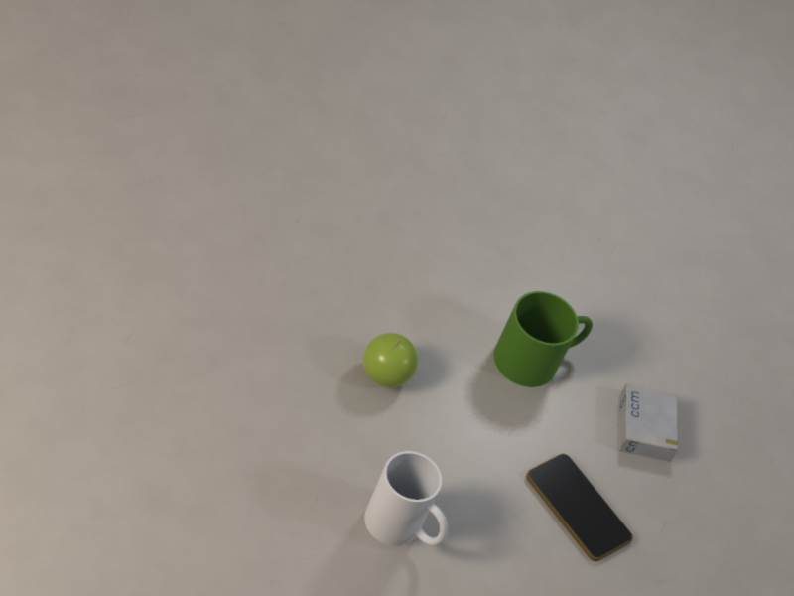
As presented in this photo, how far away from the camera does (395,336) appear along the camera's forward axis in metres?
2.358

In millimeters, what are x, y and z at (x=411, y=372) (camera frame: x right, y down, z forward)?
(18, 94, 2354)

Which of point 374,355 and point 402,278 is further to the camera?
point 402,278

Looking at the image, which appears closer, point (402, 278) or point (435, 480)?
point (435, 480)

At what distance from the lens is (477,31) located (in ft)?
9.322

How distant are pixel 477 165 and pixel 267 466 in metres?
0.621

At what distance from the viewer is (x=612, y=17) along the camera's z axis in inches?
115.65

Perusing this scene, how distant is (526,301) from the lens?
2.425 metres

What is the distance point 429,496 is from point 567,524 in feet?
0.639

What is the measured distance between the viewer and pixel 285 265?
2467mm

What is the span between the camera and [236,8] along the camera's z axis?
9.005 ft

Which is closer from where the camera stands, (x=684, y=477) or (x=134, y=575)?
(x=134, y=575)

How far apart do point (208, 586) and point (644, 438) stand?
60.6 cm

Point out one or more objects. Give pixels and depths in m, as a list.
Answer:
- phone (580, 507): 2.331 m

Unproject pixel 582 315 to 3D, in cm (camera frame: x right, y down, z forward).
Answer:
(25.0, 2.3, 253.9)

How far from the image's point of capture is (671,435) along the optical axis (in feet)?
7.909

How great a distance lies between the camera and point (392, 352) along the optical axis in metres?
2.340

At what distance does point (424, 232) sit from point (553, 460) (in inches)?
15.23
